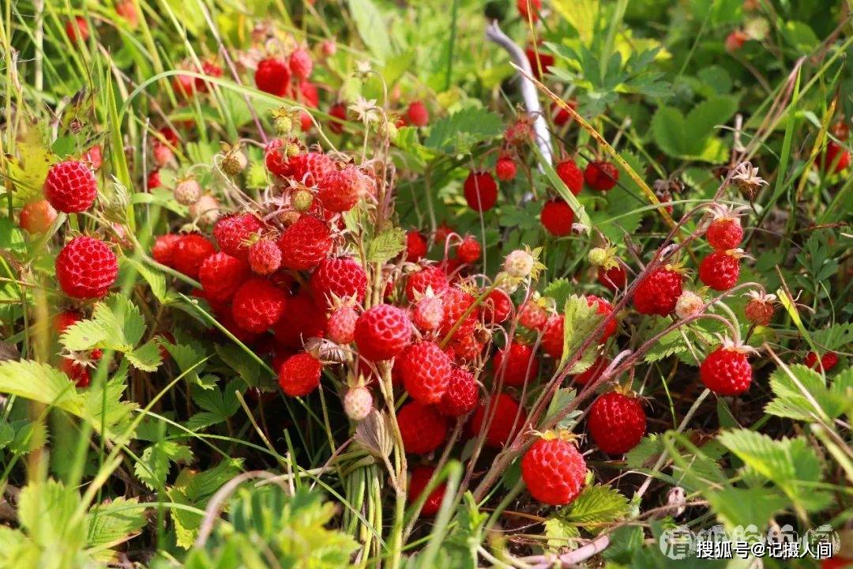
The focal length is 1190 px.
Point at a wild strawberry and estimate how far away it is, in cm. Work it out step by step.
Pixel: (554, 470)
Edges: (544, 436), (564, 505)
Size in the image = sqrt((564 - 544)^2 + (505 - 436)^2) = 72 px
Physical size: about 1.5 cm
Depth = focal length * physical size / size in the image = 1190 * 1.5 / 72 = 24.8 cm
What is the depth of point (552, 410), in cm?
25.7
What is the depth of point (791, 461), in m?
0.228
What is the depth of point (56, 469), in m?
0.266
